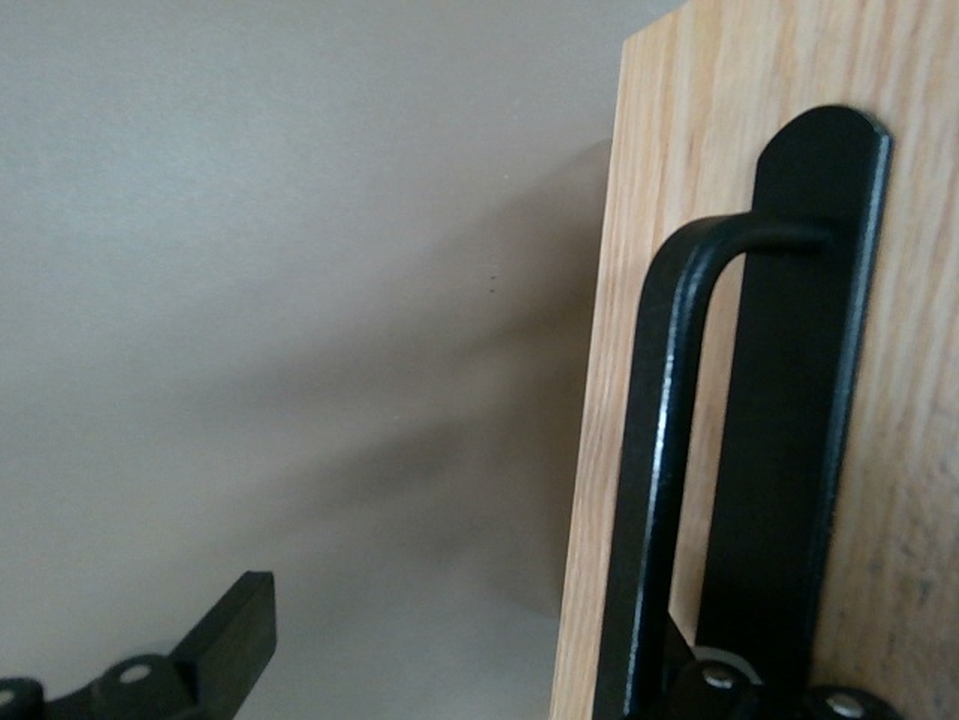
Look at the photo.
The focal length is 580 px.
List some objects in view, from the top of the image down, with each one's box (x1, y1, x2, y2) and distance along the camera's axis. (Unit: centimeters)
1. wooden door: [551, 0, 959, 720], 14.8 cm
2. black door handle: [593, 106, 892, 720], 10.9 cm

